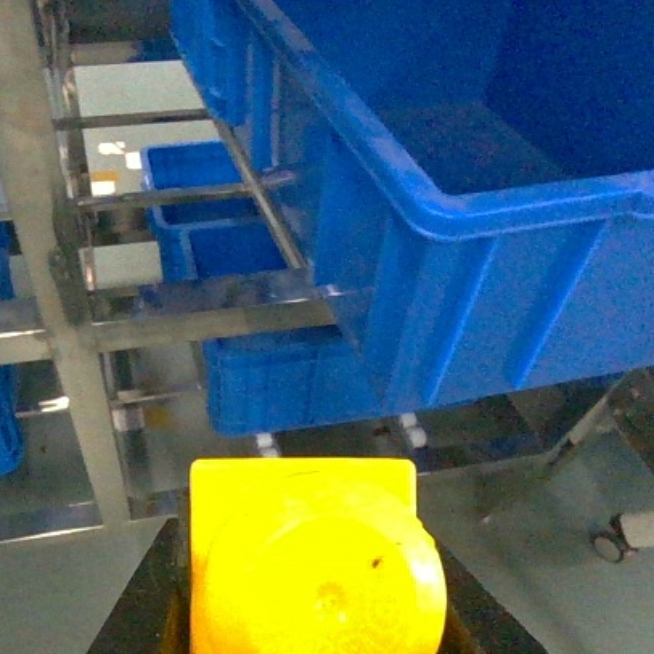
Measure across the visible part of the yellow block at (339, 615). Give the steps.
Physical span ≈ 3.1 cm
Endpoints: (192, 615), (444, 615)
Apparent span = 444 - 192 = 252 px
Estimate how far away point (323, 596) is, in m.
0.07
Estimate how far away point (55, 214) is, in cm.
42.1
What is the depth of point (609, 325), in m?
0.42
